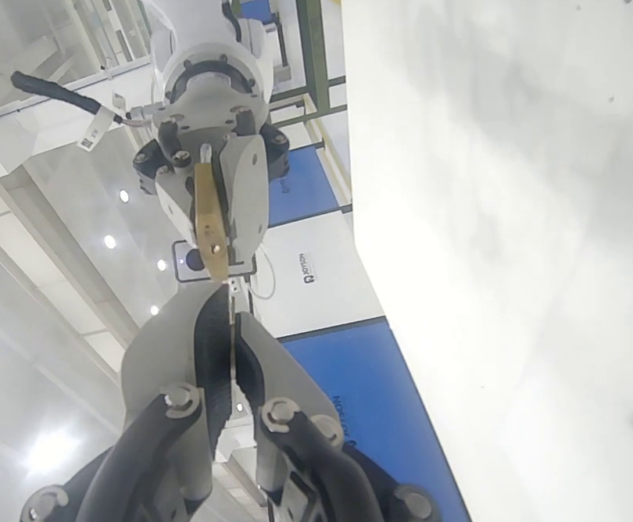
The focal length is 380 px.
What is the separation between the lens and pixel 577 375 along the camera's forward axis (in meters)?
0.249

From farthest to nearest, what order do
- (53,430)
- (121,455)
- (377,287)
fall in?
1. (53,430)
2. (377,287)
3. (121,455)

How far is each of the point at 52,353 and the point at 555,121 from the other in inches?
175.47

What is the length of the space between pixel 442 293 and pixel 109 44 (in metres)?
5.930

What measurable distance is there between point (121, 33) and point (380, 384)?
535.5cm

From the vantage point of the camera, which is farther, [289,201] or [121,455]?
[289,201]

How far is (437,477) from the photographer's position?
78.57 inches

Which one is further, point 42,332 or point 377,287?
point 42,332

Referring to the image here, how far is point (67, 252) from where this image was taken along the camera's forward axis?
147.41 inches

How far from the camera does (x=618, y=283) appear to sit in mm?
214

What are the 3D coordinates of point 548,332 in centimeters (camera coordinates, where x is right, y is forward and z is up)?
(15.6, 27.5, -4.9)

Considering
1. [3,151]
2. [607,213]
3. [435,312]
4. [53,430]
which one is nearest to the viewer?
[607,213]

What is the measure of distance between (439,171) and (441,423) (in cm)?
33.5

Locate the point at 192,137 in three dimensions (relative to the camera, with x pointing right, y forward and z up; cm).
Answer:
(-7.9, 24.1, 7.9)

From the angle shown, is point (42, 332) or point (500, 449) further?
point (42, 332)

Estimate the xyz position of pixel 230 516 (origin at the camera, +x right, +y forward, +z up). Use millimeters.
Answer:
(-1326, 5372, -4122)

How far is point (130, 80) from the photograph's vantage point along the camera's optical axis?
457.0 cm

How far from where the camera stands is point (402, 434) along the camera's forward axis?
217.9 cm

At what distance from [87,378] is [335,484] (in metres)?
4.811

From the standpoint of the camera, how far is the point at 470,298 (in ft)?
1.270

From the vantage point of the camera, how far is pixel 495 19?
0.282 metres

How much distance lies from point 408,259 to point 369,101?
9.30 inches

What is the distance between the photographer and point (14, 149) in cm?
286.6
